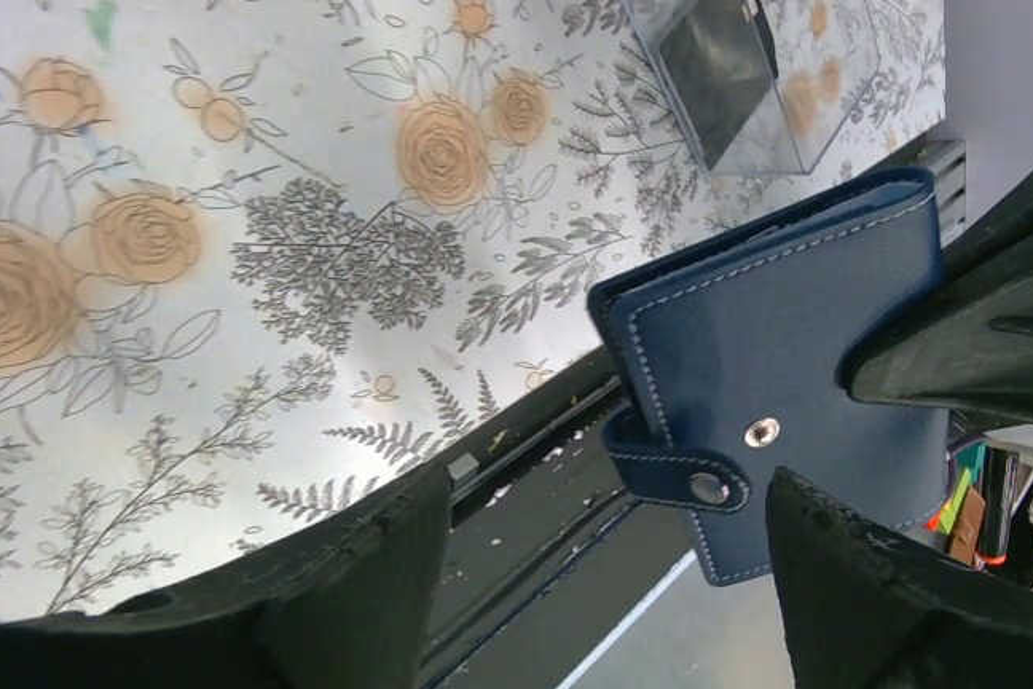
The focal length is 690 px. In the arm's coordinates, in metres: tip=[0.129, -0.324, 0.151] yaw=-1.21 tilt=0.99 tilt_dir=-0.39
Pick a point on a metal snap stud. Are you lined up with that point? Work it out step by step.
Metal snap stud: at (761, 431)
Spot straight below the gripper: (322, 382)
Error right in the picture ≈ 0.040 m
Error up in the picture ≈ 0.005 m, after correcting for the viewing angle (in raw pixels, the point is below the landing spot)
Picture right, in the arm's axes = (cos(yaw), sin(yaw)) = (cos(-1.21), sin(-1.21)) = (0.353, -0.936)
Picture up, in the arm's axes = (-sin(yaw), cos(yaw)) = (0.936, 0.353)
Move = error right × picture right + error up × picture up = 0.040 × (0.353, -0.936) + 0.005 × (0.936, 0.353) = (0.019, -0.036) m
New position = tip + move = (0.129, -0.324) + (0.019, -0.036) = (0.148, -0.360) m
Distance to move = √(0.019² + (-0.036)²) = 0.041 m
Lined up (within 0.02 m)? 0.041 ≥ 0.02, so no
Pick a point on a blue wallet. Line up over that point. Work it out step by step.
Blue wallet: at (734, 322)
Spot straight below the gripper: (322, 382)
Error right in the picture ≈ 0.024 m
Error up in the picture ≈ 0.033 m
Picture right, in the arm's axes = (cos(yaw), sin(yaw)) = (cos(-1.21), sin(-1.21)) = (0.353, -0.936)
Picture up, in the arm's axes = (-sin(yaw), cos(yaw)) = (0.936, 0.353)
Move = error right × picture right + error up × picture up = 0.024 × (0.353, -0.936) + 0.033 × (0.936, 0.353) = (0.039, -0.011) m
New position = tip + move = (0.129, -0.324) + (0.039, -0.011) = (0.168, -0.335) m
Distance to move = √(0.039² + (-0.011)²) = 0.041 m
Lined up already (within 0.02 m)? 0.041 ≥ 0.02, so no
